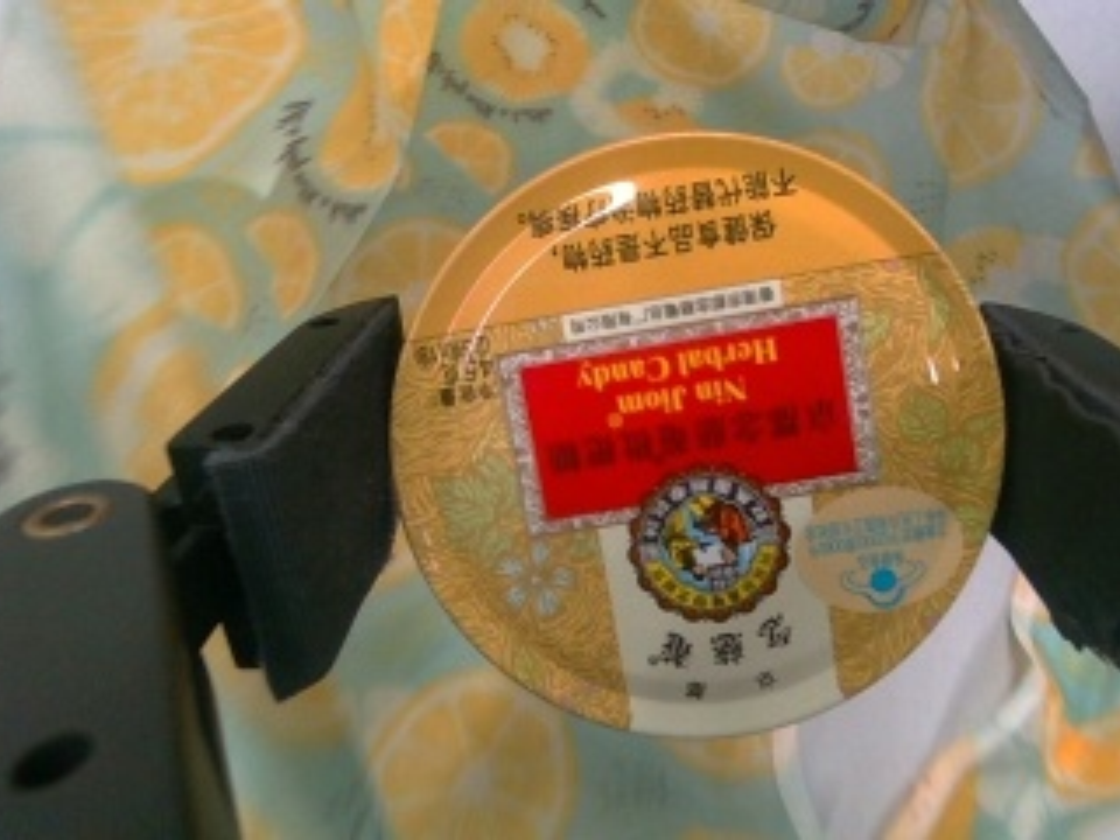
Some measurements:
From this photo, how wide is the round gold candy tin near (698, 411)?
6 cm.
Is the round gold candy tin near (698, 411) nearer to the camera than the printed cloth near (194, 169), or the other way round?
The round gold candy tin.
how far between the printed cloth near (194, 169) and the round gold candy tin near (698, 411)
22 cm.
